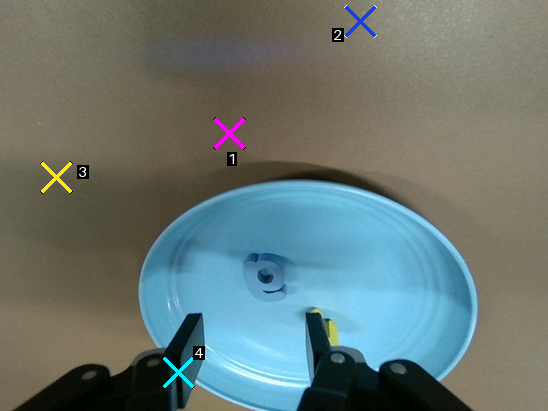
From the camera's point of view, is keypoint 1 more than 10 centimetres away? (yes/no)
Yes
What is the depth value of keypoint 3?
19.1 centimetres
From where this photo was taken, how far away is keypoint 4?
12.0 centimetres
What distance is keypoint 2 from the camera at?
13.6 centimetres
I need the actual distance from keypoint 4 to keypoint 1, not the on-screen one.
10.8 centimetres
